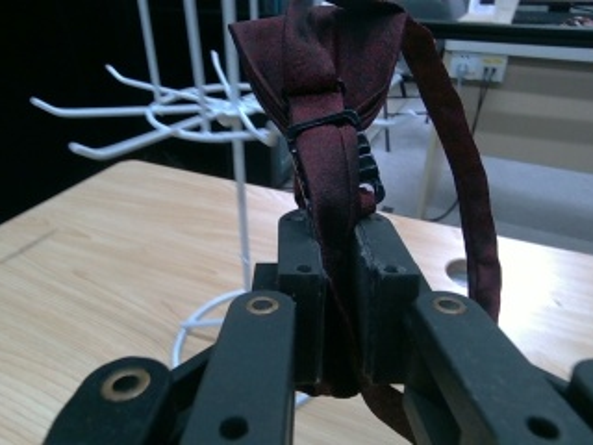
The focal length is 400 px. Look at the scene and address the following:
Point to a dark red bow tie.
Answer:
(325, 102)

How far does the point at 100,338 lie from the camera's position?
0.353 m

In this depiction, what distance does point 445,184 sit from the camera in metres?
1.723

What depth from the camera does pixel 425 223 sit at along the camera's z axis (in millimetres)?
496

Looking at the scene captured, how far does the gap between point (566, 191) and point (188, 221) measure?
206.6 cm

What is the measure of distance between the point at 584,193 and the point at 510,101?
0.941 meters

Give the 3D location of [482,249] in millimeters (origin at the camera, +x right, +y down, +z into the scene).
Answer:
(47, 7, 101)

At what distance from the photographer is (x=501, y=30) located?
1.227 meters

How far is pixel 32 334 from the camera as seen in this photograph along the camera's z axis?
0.358 meters

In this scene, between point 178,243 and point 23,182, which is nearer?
point 178,243

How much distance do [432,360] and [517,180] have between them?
7.584 feet

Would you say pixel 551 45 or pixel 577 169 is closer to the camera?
pixel 551 45

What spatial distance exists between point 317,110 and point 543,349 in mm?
343

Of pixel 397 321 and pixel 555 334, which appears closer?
pixel 397 321

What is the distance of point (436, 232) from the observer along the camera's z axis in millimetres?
481

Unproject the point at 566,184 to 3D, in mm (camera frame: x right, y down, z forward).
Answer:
(1368, -193, 2018)

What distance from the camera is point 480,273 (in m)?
0.100

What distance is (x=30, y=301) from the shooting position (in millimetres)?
394
